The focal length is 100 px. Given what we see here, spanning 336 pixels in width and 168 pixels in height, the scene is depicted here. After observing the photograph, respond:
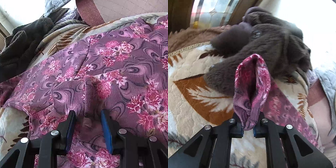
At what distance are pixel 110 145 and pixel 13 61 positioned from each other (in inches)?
17.12

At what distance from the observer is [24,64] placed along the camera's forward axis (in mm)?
371

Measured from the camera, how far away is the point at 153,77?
11.3 centimetres

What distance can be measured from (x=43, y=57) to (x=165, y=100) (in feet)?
1.124

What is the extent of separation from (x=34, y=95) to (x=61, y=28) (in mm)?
305

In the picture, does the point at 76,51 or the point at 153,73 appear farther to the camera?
the point at 76,51

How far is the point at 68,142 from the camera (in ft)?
0.241

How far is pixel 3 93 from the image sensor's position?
28.0 cm

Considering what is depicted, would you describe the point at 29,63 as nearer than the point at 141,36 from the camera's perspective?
No

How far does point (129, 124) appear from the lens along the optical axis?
9.7 centimetres

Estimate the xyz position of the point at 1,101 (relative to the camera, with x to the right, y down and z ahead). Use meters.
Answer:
(-0.286, 0.060, 0.272)

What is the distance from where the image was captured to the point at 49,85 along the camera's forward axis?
19.5cm

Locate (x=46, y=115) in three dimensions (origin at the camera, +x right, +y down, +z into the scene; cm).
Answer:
(-5.7, 4.8, 14.3)

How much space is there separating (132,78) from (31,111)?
160 millimetres

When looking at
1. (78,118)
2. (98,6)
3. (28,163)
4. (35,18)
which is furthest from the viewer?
(35,18)

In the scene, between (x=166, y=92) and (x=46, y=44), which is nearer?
(x=166, y=92)

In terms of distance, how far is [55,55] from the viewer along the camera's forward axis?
0.851 ft

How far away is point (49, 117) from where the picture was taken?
0.136 metres

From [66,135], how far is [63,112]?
2.20 inches

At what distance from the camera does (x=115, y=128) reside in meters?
0.081

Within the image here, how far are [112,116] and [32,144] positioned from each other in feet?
0.283

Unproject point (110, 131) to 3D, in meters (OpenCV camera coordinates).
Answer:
(0.022, 0.039, 0.077)

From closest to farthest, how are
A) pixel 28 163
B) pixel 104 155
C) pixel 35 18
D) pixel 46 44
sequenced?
1. pixel 28 163
2. pixel 104 155
3. pixel 46 44
4. pixel 35 18
